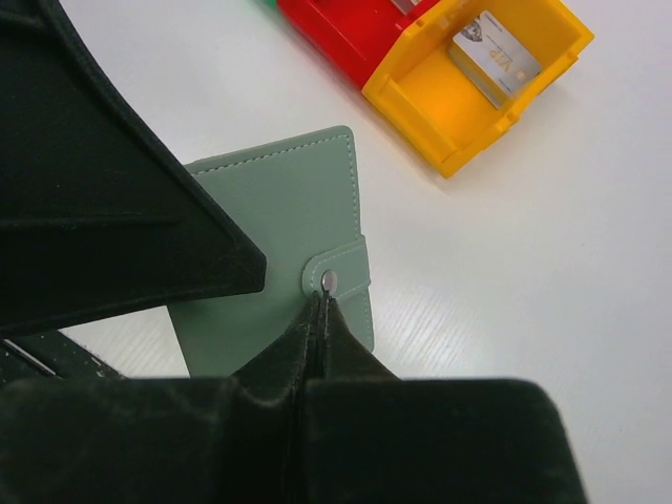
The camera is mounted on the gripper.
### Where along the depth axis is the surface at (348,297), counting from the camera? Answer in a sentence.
From the lens, the surface at (348,297) is about 0.167 metres away.

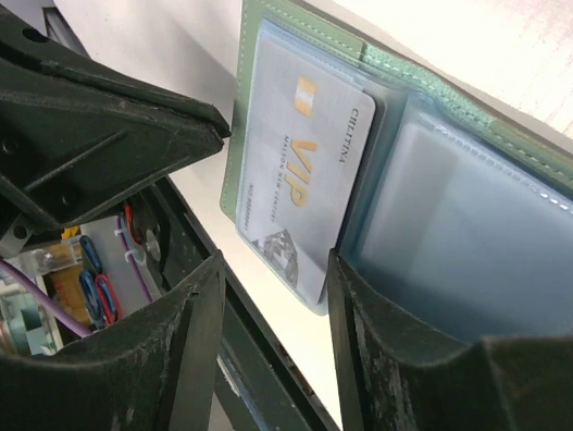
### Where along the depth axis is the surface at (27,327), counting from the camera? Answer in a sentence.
From the lens, the surface at (27,327) is about 2.041 metres away.

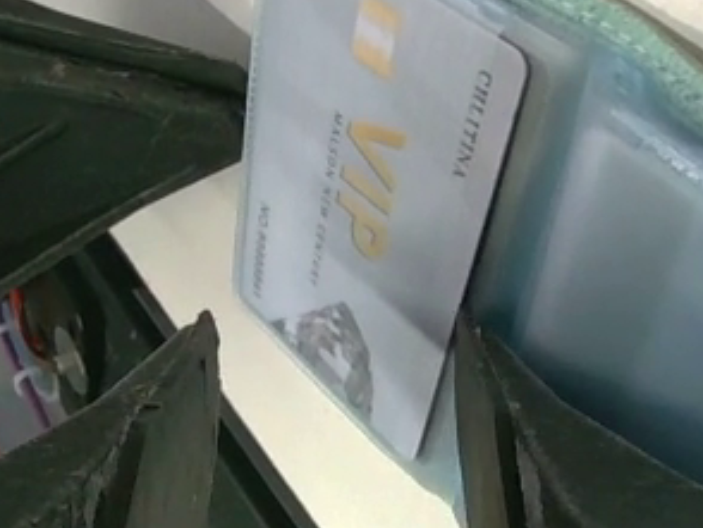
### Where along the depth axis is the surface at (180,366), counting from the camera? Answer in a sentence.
From the lens, the surface at (180,366) is about 0.126 metres away.

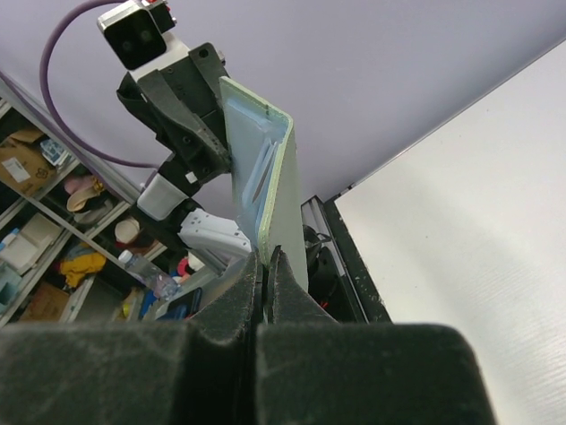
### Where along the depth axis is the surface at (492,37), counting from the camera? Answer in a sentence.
From the lens, the surface at (492,37) is about 0.696 metres away.

